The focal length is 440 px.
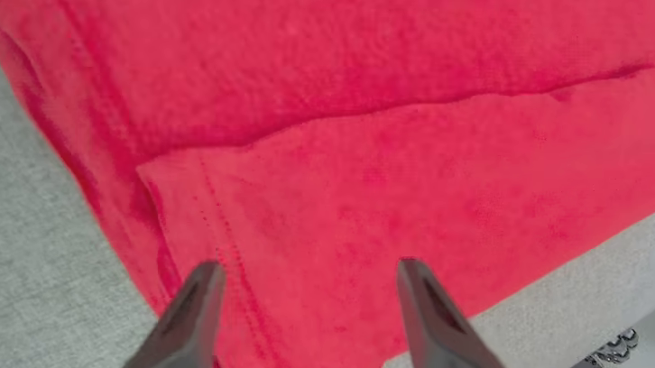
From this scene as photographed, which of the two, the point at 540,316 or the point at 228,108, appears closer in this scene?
the point at 228,108

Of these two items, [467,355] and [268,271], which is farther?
[268,271]

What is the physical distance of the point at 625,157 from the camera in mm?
188

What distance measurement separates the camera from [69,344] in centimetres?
12.1

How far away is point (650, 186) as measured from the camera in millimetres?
205

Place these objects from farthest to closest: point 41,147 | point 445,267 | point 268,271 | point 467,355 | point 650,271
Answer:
point 650,271 → point 445,267 → point 268,271 → point 41,147 → point 467,355

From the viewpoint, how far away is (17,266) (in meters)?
0.11

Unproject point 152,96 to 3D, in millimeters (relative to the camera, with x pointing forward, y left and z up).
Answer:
(117, 47, 23)

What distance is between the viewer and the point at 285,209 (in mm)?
133

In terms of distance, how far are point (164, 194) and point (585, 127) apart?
0.15 m

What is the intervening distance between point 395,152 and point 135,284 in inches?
3.48

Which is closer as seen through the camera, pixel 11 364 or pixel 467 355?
pixel 467 355

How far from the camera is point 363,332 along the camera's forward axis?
15.4cm

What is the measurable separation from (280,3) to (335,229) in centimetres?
6.9

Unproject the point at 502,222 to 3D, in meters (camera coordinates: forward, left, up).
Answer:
(0.173, -0.066, -0.015)

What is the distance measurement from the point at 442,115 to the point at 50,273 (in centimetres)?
12.7

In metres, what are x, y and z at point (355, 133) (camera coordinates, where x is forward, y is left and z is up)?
(0.139, -0.008, 0.016)

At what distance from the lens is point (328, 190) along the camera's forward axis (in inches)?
5.46

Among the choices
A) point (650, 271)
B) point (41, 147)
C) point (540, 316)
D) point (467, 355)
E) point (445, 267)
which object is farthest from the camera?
point (650, 271)

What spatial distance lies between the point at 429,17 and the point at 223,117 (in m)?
0.07

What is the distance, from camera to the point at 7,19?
10.0 cm

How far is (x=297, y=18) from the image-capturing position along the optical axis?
5.10 inches
